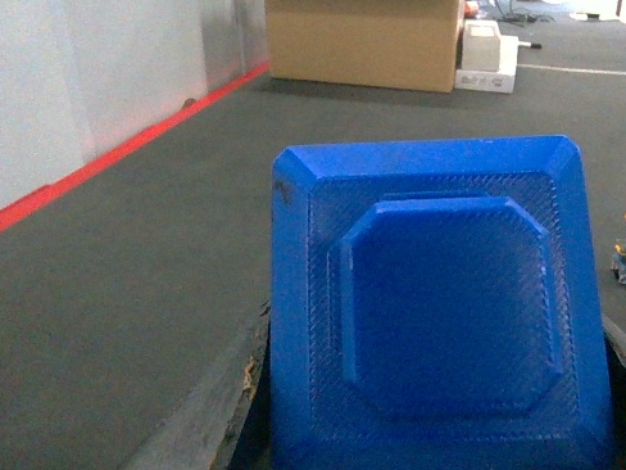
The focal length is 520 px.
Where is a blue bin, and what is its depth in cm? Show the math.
Pixel: (438, 340)
Edges: (272, 311), (598, 304)
Apparent size = sqrt((598 - 272)^2 + (311 - 304)^2) = 326 px
Physical size: about 4.5 cm
Depth = focal length * physical size / apparent size = 520 * 4.5 / 326 = 7.2 cm
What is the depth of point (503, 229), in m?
0.068
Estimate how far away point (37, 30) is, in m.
0.735
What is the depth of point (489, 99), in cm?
119.4
